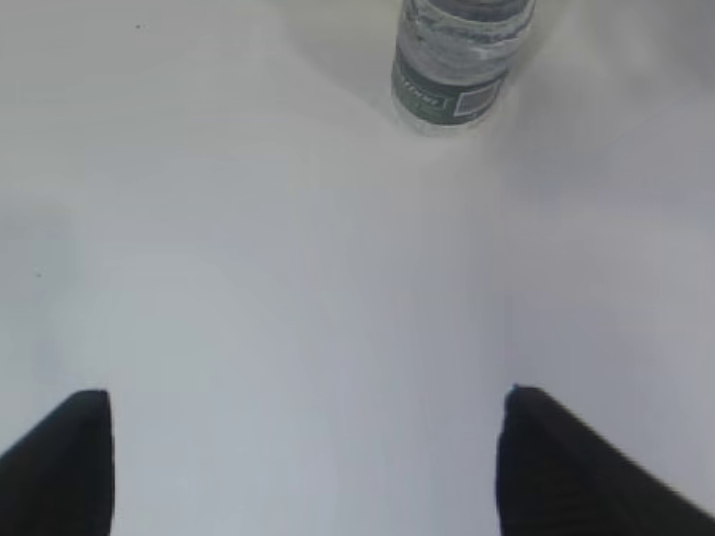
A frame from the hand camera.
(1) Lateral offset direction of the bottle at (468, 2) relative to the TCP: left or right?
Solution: right
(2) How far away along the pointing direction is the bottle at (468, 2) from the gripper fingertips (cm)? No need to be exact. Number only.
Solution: 24
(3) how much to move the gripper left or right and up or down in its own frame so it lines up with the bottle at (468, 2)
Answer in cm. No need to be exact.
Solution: 7 right, 5 up
